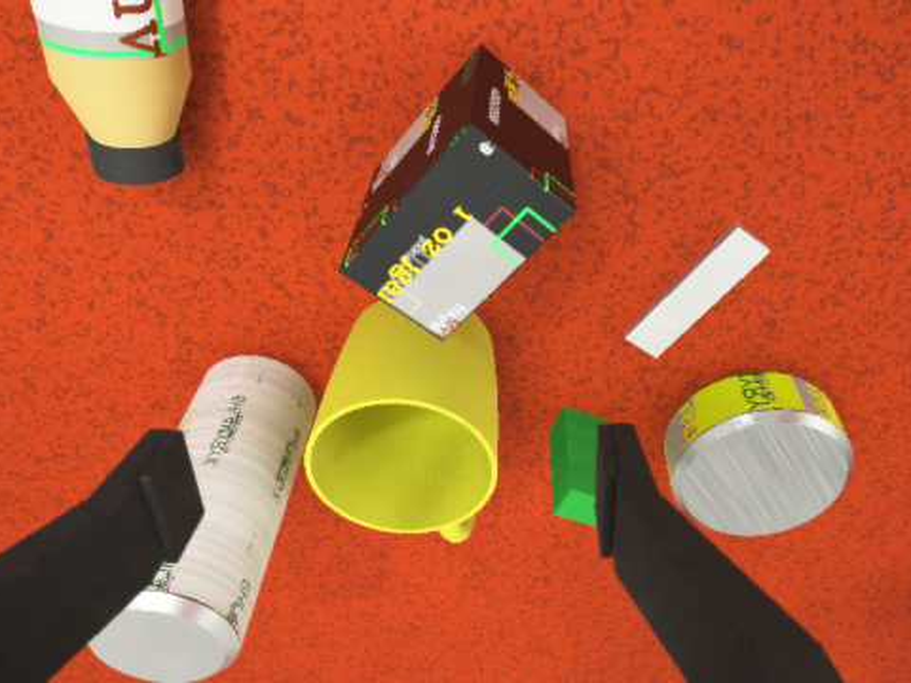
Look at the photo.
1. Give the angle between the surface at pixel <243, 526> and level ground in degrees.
90 deg.
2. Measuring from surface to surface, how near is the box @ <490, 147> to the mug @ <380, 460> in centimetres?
3cm.
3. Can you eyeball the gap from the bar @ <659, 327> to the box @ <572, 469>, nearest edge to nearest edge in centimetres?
5cm.
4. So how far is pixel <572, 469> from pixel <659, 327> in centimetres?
7cm.
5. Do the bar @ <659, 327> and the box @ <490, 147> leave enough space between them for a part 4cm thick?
Yes.
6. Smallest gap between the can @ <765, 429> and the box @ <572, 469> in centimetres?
3cm.
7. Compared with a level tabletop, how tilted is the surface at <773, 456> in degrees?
0 deg.
